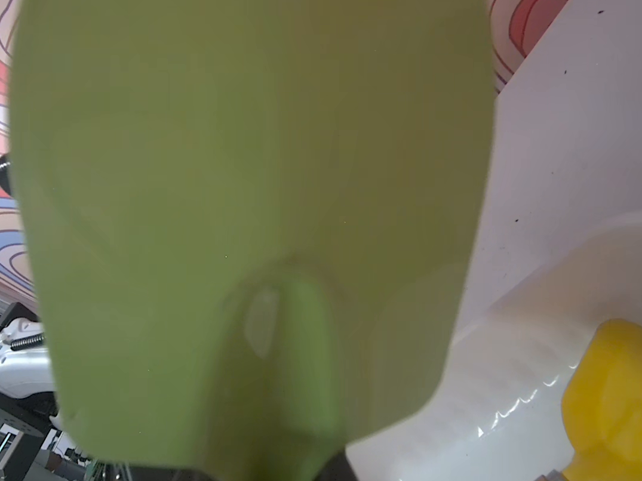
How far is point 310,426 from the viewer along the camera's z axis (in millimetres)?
75

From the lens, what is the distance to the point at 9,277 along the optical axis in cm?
66.8

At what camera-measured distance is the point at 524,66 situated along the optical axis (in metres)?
0.553

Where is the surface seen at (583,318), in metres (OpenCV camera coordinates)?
(0.183, 0.050, 0.320)

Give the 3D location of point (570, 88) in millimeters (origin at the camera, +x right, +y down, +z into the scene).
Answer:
(261, -154, 468)

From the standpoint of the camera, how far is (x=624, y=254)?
28.0cm

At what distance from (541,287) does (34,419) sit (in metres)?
0.486

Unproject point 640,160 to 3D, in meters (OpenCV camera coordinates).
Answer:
(0.254, -0.062, 0.365)

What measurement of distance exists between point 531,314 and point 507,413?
0.087m

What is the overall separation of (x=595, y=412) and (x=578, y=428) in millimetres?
16

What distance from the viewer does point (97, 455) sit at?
7.1 cm

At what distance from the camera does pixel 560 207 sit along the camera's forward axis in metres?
0.408

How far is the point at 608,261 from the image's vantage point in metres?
0.288

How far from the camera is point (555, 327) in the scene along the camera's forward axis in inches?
12.92

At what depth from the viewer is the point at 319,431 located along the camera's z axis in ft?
0.247
